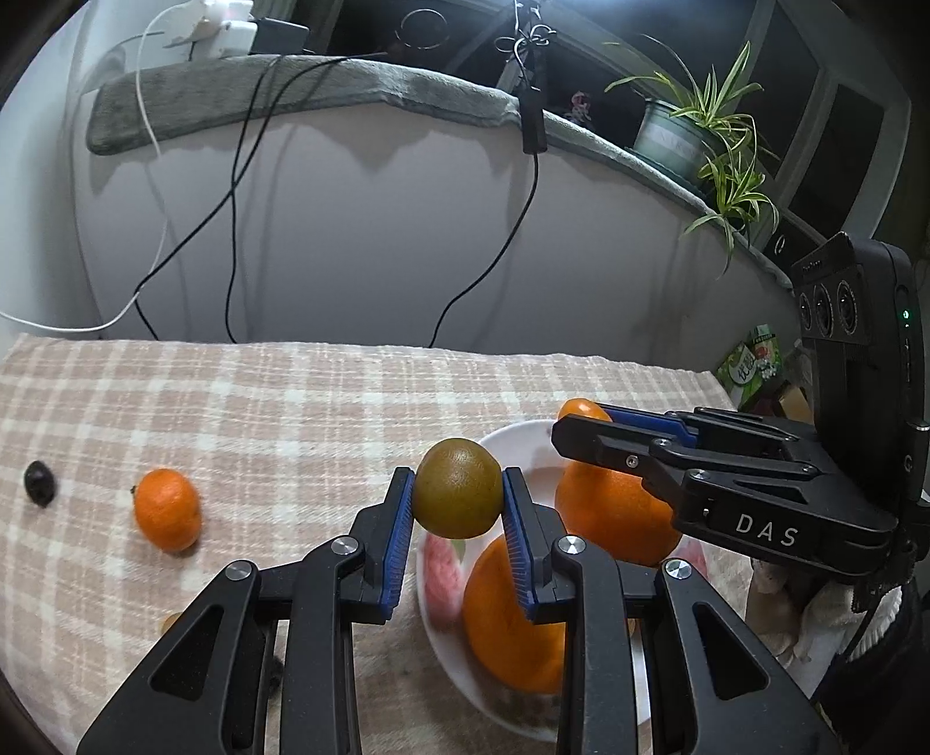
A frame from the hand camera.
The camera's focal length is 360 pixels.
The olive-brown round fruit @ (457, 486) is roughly 0.028 m across.
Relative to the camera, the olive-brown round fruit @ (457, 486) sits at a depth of 0.103 m.
